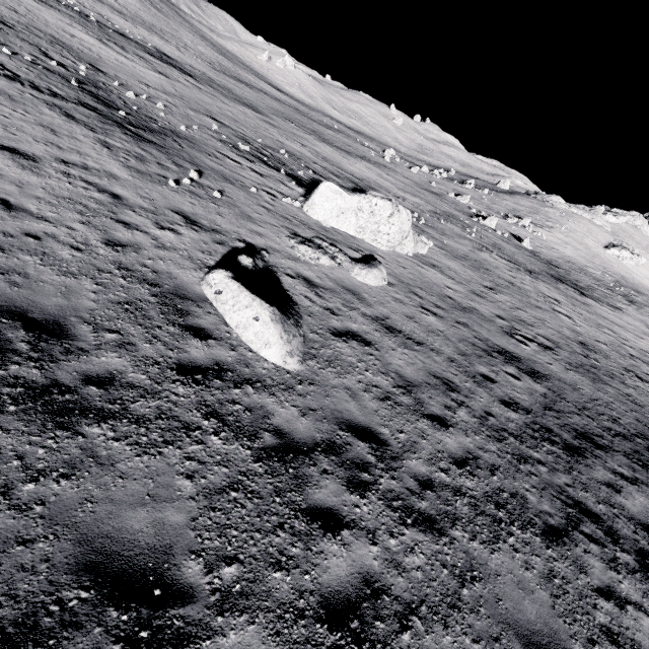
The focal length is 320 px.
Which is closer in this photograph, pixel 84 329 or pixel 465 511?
pixel 84 329

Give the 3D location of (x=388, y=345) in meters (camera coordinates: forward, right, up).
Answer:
(9.54, 1.89, -0.61)

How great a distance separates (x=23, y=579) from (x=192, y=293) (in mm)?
5377

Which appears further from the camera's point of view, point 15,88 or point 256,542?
point 15,88

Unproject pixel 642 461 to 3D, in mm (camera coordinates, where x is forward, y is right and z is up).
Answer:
(11164, 10937, -4727)

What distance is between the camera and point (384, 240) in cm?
1636

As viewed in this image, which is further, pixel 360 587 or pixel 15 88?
pixel 15 88

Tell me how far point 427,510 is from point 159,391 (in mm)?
4908

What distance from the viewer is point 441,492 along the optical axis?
6074 mm

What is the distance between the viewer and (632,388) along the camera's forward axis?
1692 centimetres

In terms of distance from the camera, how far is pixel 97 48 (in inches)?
854

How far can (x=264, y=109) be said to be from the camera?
3566 centimetres

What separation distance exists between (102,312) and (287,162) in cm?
1938

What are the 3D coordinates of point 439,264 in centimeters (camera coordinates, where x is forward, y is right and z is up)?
(2030, 720, 377)

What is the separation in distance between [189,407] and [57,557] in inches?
88.4

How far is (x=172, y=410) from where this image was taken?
4996 mm

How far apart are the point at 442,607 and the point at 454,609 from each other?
0.21 m

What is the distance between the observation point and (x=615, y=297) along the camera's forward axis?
43.5 m

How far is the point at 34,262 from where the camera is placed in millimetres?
6113

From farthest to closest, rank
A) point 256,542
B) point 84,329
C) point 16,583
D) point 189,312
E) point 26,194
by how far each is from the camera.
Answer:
1. point 26,194
2. point 189,312
3. point 84,329
4. point 256,542
5. point 16,583

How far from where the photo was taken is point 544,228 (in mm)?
63688

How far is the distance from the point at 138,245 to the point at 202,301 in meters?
2.32

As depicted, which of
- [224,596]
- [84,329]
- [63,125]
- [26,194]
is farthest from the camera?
[63,125]
